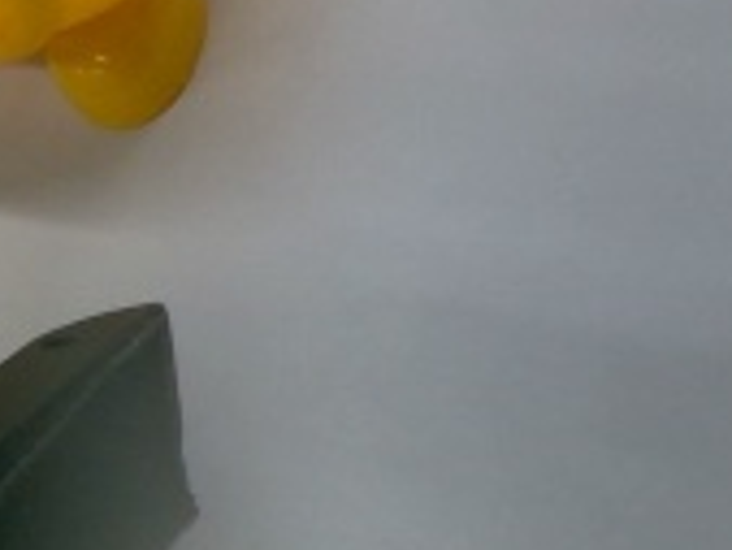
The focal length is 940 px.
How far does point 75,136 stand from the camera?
21.7 cm

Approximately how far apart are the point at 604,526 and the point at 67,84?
0.143 metres

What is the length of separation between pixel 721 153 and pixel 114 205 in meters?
0.121

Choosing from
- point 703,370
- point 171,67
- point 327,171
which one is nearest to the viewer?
point 703,370

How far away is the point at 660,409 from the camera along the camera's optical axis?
14.2 centimetres

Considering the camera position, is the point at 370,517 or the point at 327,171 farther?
the point at 327,171

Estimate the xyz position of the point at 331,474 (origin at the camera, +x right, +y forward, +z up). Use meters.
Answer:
(-0.005, 0.158, -0.033)

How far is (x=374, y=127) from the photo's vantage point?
188mm

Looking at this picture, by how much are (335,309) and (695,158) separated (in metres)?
0.069

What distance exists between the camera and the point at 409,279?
0.170 m

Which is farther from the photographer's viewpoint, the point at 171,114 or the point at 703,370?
the point at 171,114

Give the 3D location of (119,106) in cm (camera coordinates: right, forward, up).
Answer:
(-5.0, 20.9, 3.5)

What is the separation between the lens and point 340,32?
0.204 metres

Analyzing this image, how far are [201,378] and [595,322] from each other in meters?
0.072

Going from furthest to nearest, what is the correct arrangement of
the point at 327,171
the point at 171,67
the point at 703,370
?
the point at 171,67, the point at 327,171, the point at 703,370

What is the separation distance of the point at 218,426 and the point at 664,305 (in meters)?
0.080

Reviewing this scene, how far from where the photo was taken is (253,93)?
0.670 ft

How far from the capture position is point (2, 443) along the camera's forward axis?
0.075m

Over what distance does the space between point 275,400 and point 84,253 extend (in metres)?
0.057

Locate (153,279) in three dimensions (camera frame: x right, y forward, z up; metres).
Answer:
(-0.039, 0.191, -0.001)

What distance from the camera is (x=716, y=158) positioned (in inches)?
6.21

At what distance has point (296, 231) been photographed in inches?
7.23
